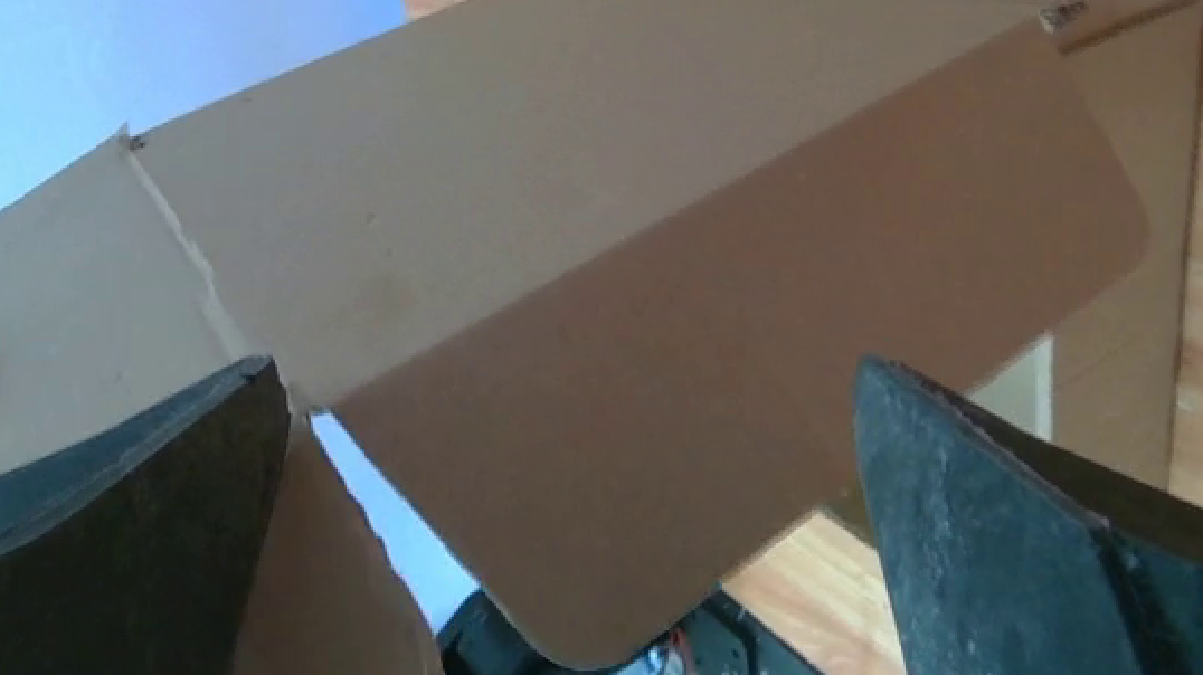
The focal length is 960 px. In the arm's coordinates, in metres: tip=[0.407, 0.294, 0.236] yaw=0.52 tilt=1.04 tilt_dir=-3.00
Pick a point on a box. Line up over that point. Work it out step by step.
Box: pixel (569, 224)
Going straight down, the gripper lands at: (531, 362)
Gap right in the picture ≈ -0.022 m, ignoring height (the point only appears right of the landing spot because of the viewpoint)
Gap up in the picture ≈ 0.007 m
Picture right, in the arm's axes = (cos(yaw), sin(yaw)) = (cos(0.52), sin(0.52)) = (0.868, 0.497)
Picture up, in the arm's axes = (-sin(yaw), cos(yaw)) = (-0.497, 0.868)
Move = gap right · picture right + gap up · picture up = -0.022 · (0.868, 0.497) + 0.007 · (-0.497, 0.868) = (-0.023, -0.005) m
New position = tip + move = (0.407, 0.294) + (-0.023, -0.005) = (0.384, 0.289) m
Distance to move = √((-0.023)² + (-0.005)²) = 0.024 m
Already lined up (within 0.02 m)? 0.024 ≥ 0.02, so no
